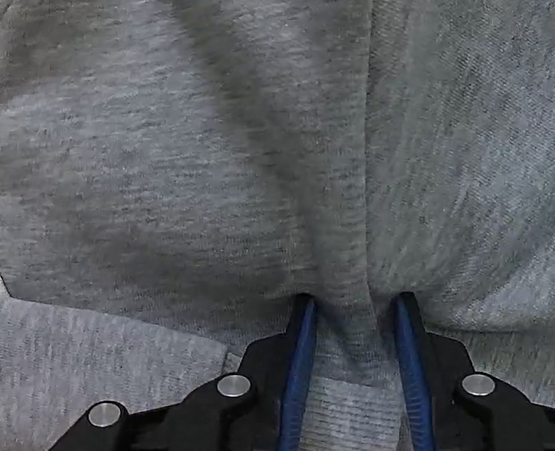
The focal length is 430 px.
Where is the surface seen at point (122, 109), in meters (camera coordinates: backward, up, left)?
(-0.090, 0.025, 0.035)

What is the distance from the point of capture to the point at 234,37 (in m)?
0.083

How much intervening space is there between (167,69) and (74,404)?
0.090 m

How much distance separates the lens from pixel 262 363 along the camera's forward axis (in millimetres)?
84

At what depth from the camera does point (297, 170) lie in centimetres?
8.6

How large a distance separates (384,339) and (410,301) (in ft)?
0.038

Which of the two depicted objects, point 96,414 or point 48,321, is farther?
point 48,321

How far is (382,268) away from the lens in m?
0.089

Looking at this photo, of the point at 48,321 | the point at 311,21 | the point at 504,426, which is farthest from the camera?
the point at 48,321

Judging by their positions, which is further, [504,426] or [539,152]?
[539,152]

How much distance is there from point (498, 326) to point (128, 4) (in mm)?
116

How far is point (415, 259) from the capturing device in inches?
3.46

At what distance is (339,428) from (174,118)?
80mm

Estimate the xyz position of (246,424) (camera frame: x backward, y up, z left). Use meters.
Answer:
(-0.071, -0.036, 0.007)

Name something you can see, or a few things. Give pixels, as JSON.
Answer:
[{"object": "ribbed band", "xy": [346, 429]}]

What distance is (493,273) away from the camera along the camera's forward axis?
8.7 centimetres

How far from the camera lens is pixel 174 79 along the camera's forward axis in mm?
88

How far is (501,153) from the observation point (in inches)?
3.28
